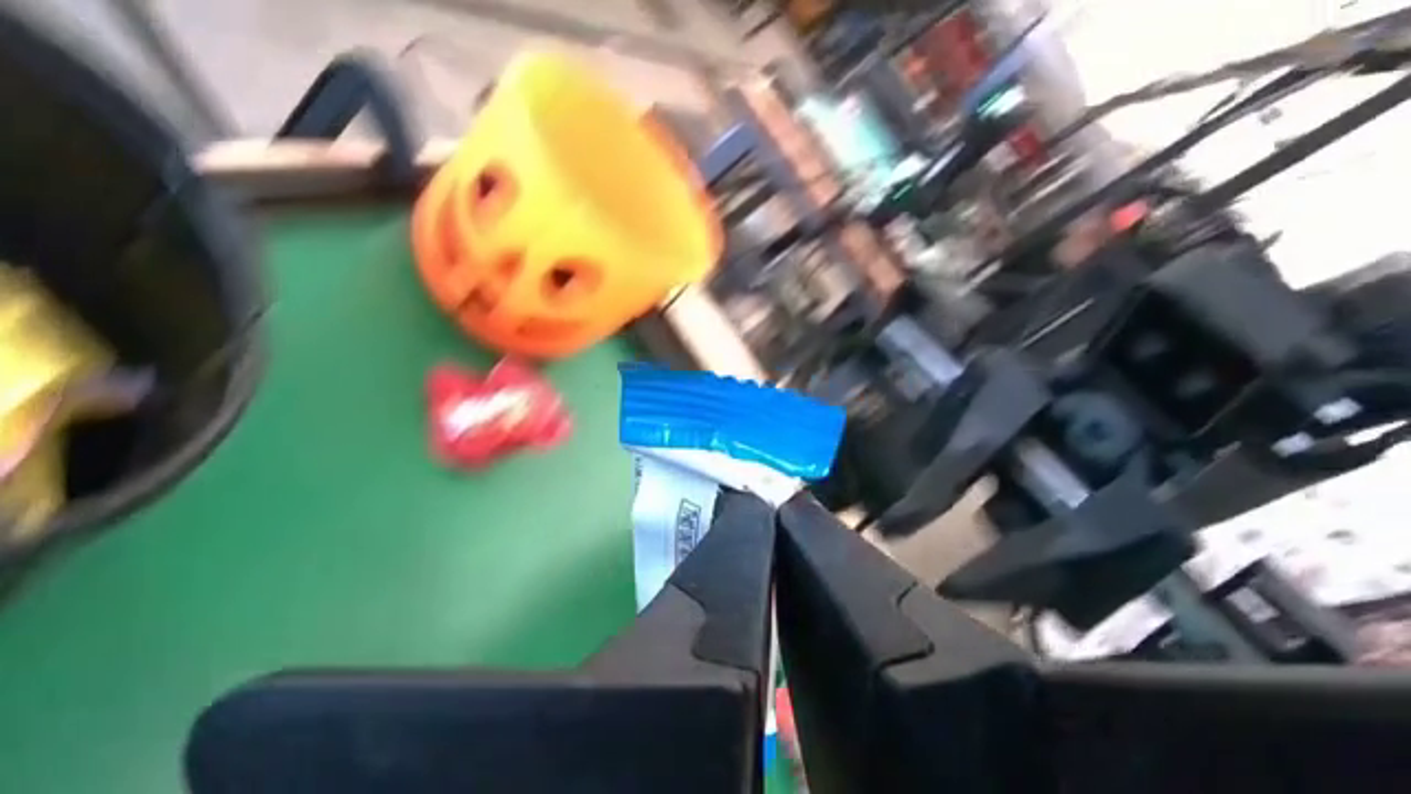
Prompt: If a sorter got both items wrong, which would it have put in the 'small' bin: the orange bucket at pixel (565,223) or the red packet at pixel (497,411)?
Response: the orange bucket

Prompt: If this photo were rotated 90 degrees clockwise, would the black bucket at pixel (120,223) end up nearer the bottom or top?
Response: top

